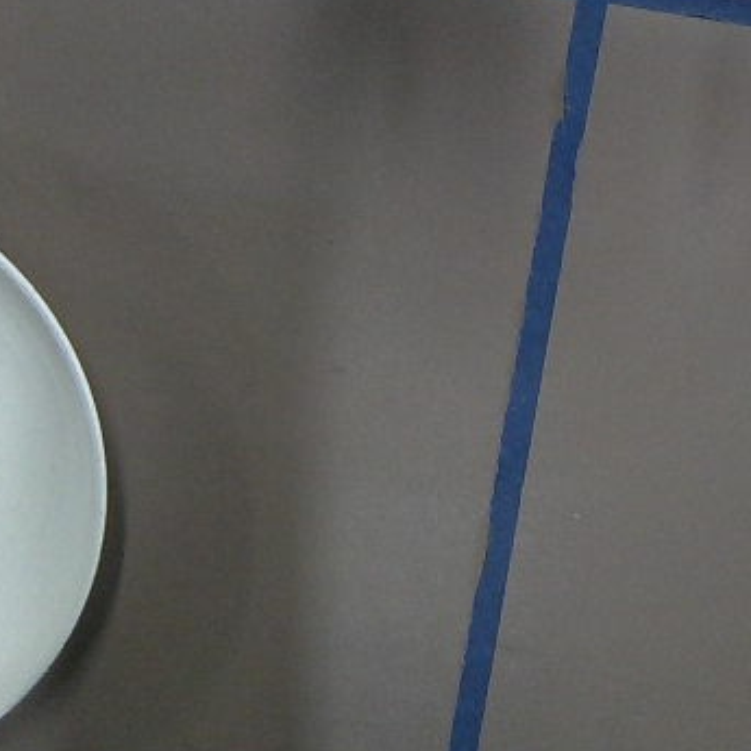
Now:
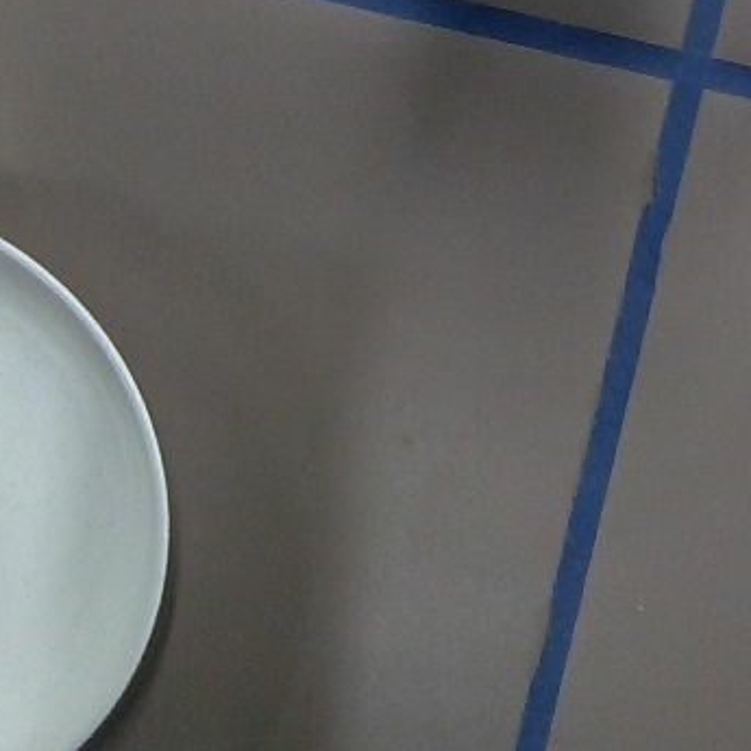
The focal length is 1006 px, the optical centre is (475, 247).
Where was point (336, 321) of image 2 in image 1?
[261, 257]
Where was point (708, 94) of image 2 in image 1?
[612, 9]
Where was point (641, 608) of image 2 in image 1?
[577, 516]
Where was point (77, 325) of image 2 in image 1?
[3, 276]
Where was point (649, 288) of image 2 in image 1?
[566, 205]
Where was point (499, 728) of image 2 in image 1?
[448, 640]
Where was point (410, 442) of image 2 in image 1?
[342, 371]
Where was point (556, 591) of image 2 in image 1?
[494, 505]
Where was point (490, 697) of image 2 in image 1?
[438, 612]
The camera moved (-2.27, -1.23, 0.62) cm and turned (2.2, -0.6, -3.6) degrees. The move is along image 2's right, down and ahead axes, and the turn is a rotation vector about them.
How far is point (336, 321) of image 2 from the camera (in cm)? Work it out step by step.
In image 1: (261, 257)
Lens distortion: small
Without the rotation = (261, 257) rotated by (-2.2, 0.6, 3.6) degrees = (270, 282)
Parallax in x = 270 − 336 = -66 px
Pixels from centre = 270 − 475 = -205 px
Depth = (focal length × move right − pixels from centre × move ahead) ÷ parallax = (1006 × (-2.27) − (-205) × 0.62) ÷ (-66) = (-2283.62 − (-127.1)) ÷ (-66) = -2156.52 ÷ (-66) = 32.7 cm
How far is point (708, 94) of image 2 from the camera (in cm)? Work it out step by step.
In image 1: (612, 9)
Lens distortion: small
Without the rotation = (612, 9) rotated by (-2.2, 0.6, 3.6) degrees = (635, 58)
Parallax in x = 635 − 708 = -73 px
Pixels from centre = 635 − 475 = 160 px
Depth = (focal length × move right − pixels from centre × move ahead) ÷ parallax = (1006 × (-2.27) − 160 × 0.62) ÷ (-73) = (-2283.62 − 99.2) ÷ (-73) = -2382.82 ÷ (-73) = 32.6 cm
